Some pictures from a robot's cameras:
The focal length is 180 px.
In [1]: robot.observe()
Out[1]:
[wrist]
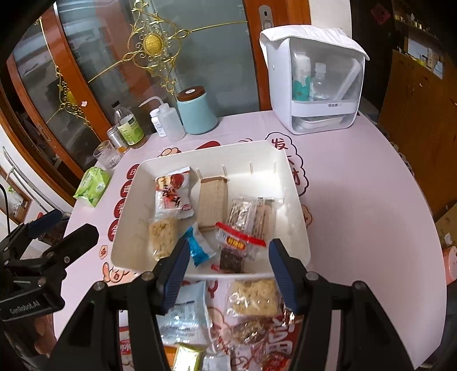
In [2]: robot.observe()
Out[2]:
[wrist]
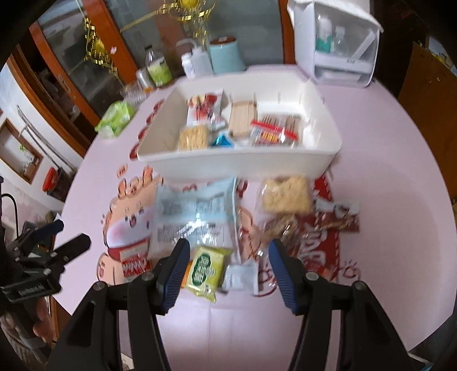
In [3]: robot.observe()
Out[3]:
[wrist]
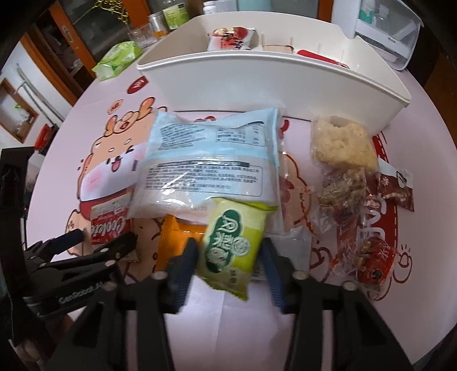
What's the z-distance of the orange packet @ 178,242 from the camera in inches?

~5.4 inches

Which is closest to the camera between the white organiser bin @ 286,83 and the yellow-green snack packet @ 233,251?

the yellow-green snack packet

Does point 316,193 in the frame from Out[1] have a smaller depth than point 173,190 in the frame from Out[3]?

no

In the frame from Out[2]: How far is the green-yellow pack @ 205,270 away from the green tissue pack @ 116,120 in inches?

~21.5 inches

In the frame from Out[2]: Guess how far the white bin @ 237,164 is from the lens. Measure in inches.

~9.6 inches

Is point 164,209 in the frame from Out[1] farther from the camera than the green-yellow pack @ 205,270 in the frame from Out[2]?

yes

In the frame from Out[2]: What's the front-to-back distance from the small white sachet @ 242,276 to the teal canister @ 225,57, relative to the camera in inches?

~8.4 inches

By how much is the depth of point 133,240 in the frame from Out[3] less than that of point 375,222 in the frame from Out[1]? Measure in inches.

4.9 inches

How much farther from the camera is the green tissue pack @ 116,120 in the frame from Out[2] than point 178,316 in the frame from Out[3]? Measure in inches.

12.6 inches

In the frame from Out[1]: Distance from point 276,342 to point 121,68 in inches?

~32.0 inches

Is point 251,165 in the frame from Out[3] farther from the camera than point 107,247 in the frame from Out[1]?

no

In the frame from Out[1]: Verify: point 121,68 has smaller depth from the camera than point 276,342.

no

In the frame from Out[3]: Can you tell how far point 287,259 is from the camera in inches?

~3.6 inches

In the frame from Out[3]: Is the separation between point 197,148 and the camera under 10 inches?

yes

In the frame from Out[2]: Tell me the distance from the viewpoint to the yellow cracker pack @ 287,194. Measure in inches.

~9.3 inches

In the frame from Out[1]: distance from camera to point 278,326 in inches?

~8.3 inches

